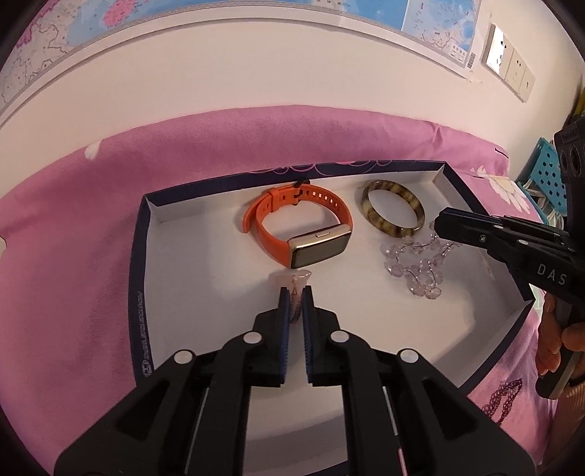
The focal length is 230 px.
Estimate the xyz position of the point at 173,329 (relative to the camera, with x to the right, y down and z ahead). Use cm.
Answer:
(-7.1, 5.5, 11.0)

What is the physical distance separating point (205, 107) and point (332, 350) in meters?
0.225

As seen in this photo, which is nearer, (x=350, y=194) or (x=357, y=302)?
(x=357, y=302)

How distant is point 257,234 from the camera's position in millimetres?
144

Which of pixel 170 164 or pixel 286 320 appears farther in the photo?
pixel 170 164

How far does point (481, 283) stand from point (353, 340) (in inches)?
6.83

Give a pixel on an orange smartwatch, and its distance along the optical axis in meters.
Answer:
[300, 227], 0.164 meters

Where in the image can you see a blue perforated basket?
(544, 175)

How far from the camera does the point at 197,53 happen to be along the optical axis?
0.447ft

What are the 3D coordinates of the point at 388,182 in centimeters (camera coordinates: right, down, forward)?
(8.9, -5.1, 19.6)

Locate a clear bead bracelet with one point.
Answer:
[413,264]

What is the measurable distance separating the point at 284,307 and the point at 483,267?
204 millimetres

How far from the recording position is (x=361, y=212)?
18.1 centimetres

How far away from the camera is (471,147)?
29.4cm

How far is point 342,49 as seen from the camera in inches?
6.50

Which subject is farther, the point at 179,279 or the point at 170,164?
the point at 170,164

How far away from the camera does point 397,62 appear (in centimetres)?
18.1

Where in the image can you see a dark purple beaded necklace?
(501, 399)

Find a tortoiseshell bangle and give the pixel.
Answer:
(393, 212)

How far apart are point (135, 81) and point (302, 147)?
0.620 ft

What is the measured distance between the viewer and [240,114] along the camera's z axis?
0.190 metres

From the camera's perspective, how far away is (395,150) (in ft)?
0.842
